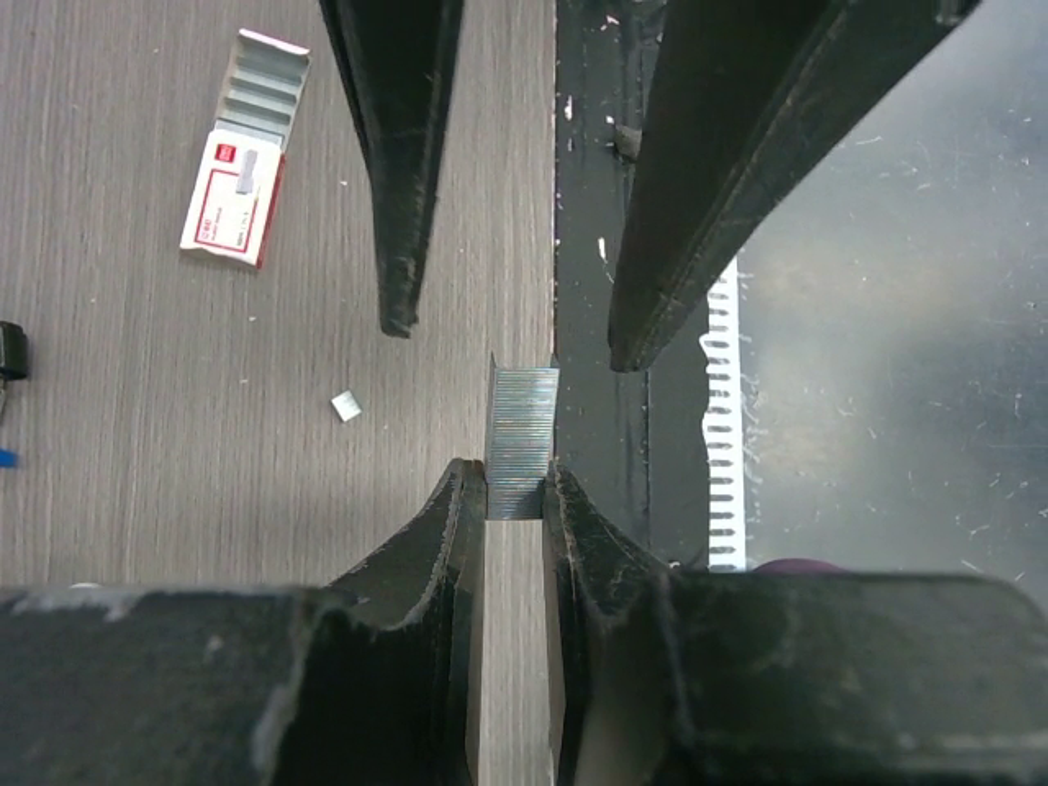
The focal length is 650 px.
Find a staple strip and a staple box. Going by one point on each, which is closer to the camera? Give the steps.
Staple strip: pixel (521, 444), depth ≈ 12.7 cm
Staple box: pixel (248, 172), depth ≈ 34.8 cm
Comparison: 12.7 < 34.8
Answer: staple strip
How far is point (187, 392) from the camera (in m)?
0.337
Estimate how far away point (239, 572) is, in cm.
33.3
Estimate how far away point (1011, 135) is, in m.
0.511
